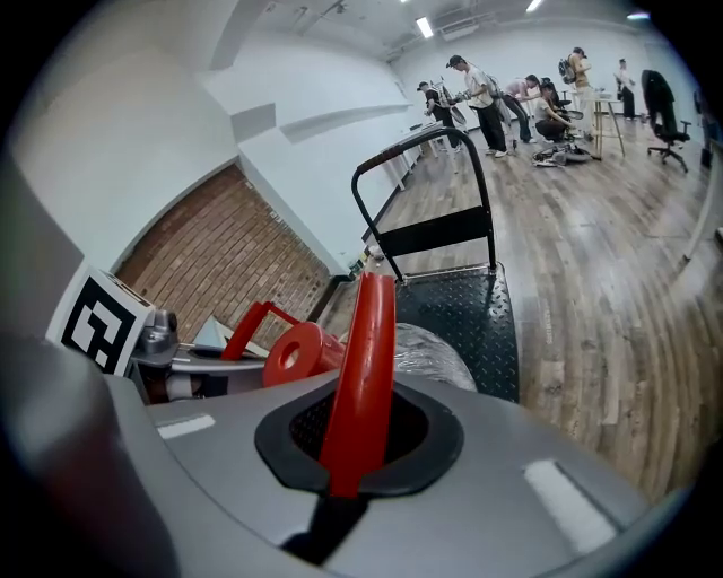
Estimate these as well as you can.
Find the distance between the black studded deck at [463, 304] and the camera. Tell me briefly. Somewhere near 698 mm.
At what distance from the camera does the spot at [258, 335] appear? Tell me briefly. 1113 mm from the camera.
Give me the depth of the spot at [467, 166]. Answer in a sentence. I'd estimate 1999 mm.
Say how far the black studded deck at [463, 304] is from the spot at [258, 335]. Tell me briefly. Looks like 1334 mm.
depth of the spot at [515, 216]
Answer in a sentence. It's roughly 1006 mm from the lens.
